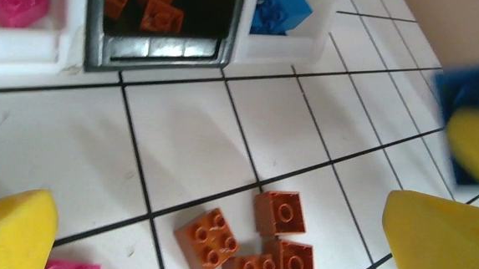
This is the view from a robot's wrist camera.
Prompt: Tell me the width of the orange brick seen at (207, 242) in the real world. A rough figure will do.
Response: 35 mm.

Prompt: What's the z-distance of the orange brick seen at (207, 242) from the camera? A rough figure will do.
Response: 217 mm.

